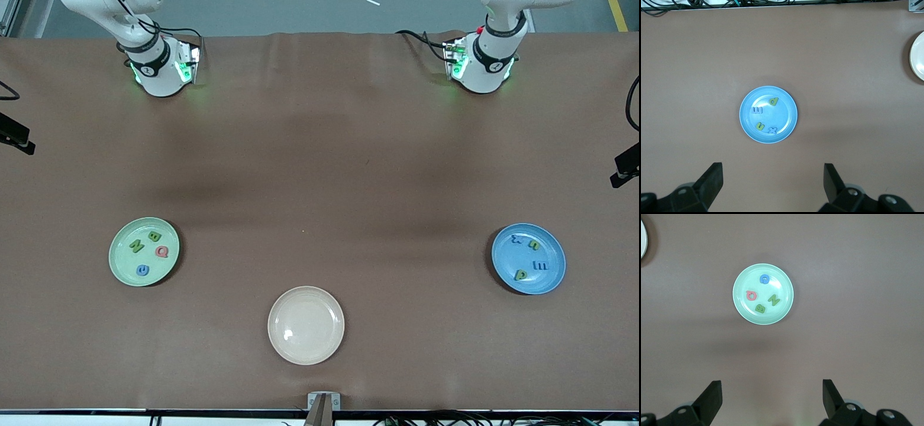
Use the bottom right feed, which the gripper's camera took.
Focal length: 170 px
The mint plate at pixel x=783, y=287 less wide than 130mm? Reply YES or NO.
NO
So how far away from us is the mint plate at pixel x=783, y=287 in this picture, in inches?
22.4
